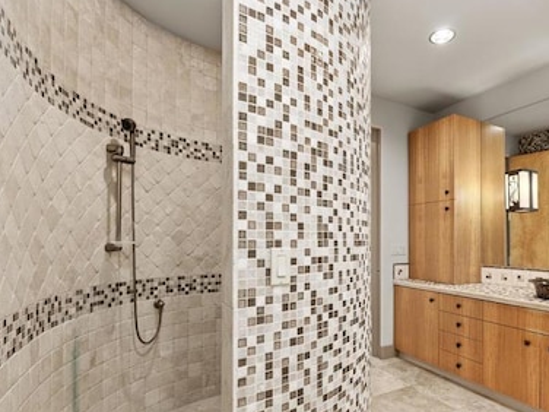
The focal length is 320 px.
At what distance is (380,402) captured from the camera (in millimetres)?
2215

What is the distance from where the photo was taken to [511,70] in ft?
8.73

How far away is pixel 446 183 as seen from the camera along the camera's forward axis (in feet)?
9.60

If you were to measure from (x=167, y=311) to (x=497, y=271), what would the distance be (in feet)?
9.44

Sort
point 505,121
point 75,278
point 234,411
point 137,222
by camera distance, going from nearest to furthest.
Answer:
1. point 234,411
2. point 75,278
3. point 137,222
4. point 505,121

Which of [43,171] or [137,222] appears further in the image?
[137,222]

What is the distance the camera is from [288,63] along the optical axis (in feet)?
3.61

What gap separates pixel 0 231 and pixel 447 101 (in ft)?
12.2

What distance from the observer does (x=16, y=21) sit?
1.40 metres

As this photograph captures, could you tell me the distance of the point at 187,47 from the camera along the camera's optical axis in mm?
2582

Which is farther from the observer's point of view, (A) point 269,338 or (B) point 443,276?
(B) point 443,276

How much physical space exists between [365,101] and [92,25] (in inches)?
61.5

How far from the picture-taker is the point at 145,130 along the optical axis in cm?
232

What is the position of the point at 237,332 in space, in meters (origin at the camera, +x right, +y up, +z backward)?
(-0.10, -0.38, -0.95)

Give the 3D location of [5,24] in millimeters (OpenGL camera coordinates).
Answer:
(-871, 588, -1301)

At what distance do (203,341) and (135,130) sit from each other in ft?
5.02

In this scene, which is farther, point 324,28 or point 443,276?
point 443,276

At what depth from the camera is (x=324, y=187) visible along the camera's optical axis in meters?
1.14

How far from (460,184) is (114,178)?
279cm

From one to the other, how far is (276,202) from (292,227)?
10 cm

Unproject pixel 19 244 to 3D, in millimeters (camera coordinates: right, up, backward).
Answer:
(-890, -155, -1300)

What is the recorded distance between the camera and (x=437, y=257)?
2.96m

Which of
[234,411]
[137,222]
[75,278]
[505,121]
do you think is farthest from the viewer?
[505,121]
